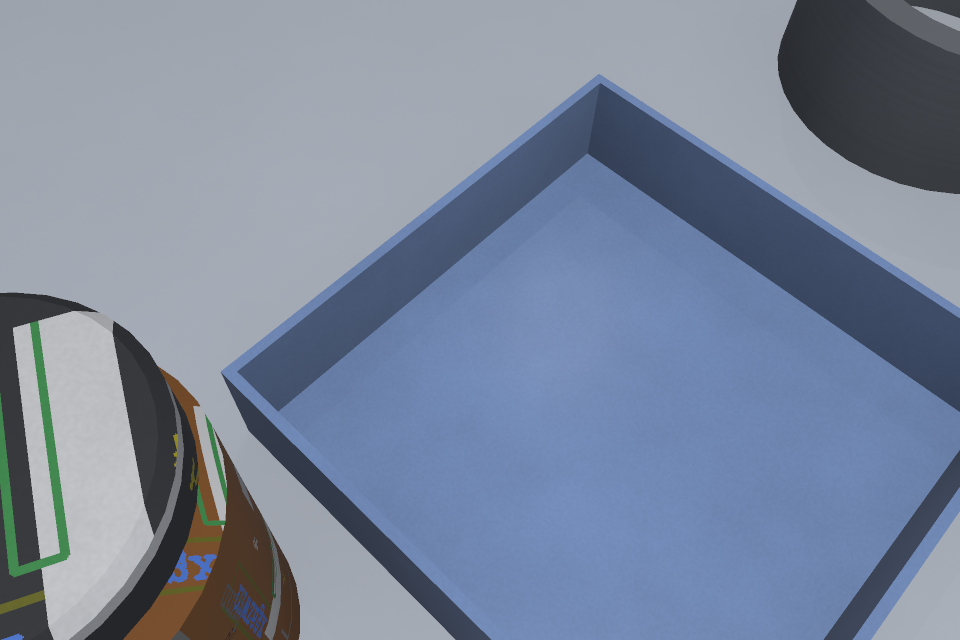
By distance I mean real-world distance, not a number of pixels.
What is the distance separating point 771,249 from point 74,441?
7.18 inches

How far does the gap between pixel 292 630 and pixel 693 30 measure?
0.230 meters

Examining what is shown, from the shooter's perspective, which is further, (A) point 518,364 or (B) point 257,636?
(A) point 518,364

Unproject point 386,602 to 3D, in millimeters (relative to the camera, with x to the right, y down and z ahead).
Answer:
(-21, 64, 201)

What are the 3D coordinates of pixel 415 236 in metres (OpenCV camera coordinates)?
(-0.016, -0.021, 0.219)

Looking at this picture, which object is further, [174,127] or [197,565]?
[174,127]

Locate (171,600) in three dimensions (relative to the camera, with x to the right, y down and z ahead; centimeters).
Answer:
(-4.2, 3.8, 12.1)

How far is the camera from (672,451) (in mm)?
219

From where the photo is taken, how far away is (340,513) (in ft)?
0.659

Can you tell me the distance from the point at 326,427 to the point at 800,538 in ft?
0.380

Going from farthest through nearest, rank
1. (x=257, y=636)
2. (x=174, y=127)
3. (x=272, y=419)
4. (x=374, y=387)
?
(x=174, y=127) > (x=374, y=387) > (x=272, y=419) > (x=257, y=636)

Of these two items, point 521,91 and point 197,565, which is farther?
point 521,91

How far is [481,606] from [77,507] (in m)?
0.109

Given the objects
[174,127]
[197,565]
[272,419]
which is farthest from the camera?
[174,127]

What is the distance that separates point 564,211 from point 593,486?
0.274ft

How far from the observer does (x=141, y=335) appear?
23.6 cm

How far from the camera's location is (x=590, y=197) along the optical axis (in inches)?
10.23

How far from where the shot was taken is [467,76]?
0.289 meters

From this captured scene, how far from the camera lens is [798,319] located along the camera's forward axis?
0.239 m

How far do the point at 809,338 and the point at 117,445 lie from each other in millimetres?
182

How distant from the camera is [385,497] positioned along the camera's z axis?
0.211m

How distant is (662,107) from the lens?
0.930 ft

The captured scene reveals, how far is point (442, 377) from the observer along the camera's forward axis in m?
0.228
